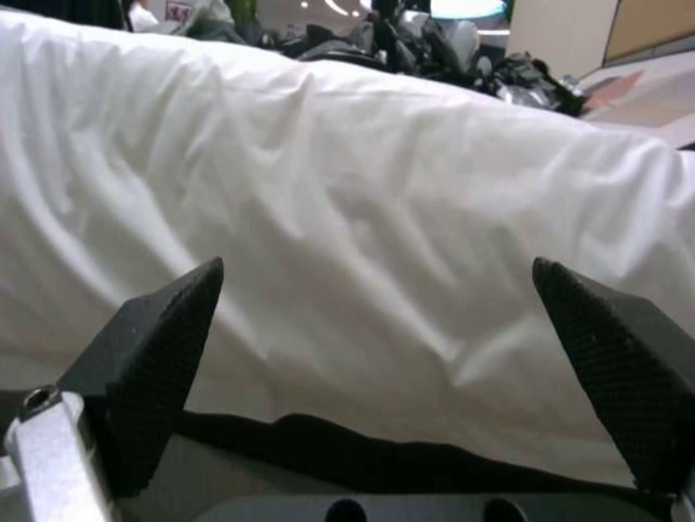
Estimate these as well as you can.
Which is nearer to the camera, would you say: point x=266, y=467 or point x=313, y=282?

Point x=313, y=282

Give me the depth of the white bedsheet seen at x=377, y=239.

Approximately 0.314 metres

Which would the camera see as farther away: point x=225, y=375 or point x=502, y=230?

Point x=225, y=375

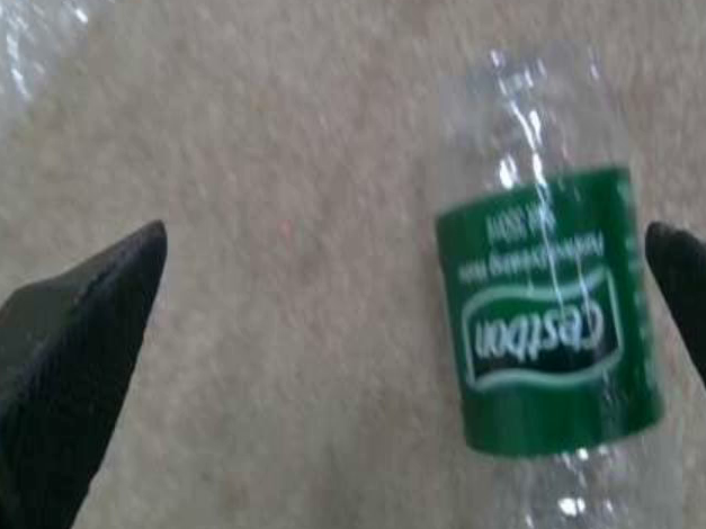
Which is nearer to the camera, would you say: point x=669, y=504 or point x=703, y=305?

Point x=703, y=305

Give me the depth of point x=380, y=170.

Approximately 0.204 metres

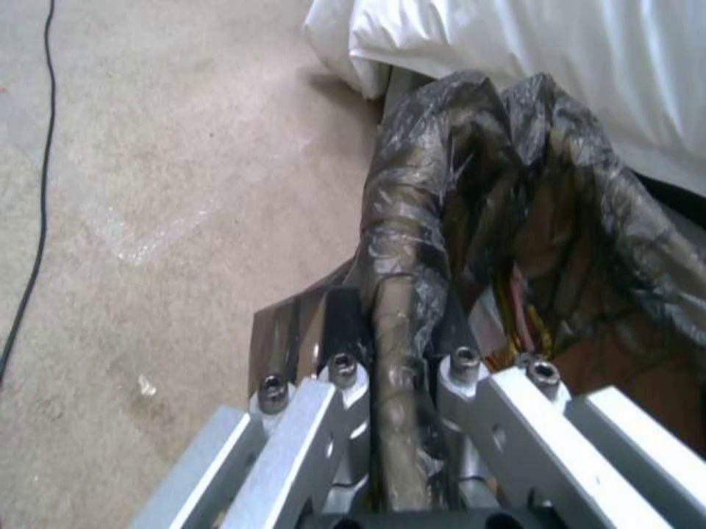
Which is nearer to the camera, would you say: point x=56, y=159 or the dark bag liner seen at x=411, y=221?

The dark bag liner seen at x=411, y=221

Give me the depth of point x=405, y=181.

Approximately 0.142 metres

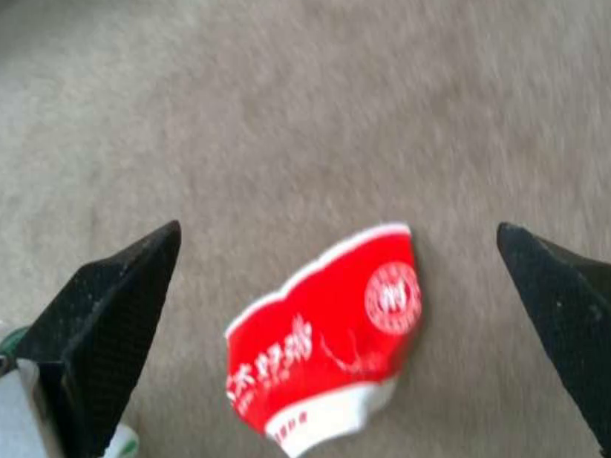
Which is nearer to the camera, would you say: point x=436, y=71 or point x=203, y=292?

Point x=436, y=71

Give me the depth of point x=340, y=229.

Approximately 0.288 metres

